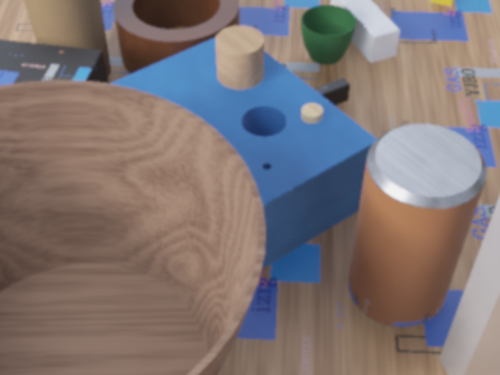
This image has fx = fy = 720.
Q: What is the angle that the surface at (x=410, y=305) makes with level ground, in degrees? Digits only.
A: 90
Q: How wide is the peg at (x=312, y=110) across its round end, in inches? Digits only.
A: 0.6
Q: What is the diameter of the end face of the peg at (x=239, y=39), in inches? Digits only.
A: 1.4
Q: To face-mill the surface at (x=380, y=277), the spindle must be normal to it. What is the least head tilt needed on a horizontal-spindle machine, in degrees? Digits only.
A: 0
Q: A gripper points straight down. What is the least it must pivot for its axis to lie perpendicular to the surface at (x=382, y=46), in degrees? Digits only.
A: 90
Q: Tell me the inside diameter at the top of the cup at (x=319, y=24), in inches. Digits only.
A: 1.8
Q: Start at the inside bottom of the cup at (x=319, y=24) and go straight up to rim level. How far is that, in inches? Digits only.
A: 1.2
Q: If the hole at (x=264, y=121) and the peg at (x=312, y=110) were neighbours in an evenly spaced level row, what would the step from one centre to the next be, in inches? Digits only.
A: 1.3
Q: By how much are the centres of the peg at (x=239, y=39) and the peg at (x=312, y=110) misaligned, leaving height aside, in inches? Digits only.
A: 2.7
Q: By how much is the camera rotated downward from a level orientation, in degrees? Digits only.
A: 46
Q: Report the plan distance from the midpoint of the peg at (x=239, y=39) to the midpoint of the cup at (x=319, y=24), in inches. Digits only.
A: 5.4
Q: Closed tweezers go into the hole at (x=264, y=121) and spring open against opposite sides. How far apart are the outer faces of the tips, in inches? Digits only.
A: 1.3
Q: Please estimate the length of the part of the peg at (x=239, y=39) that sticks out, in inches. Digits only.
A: 1.2
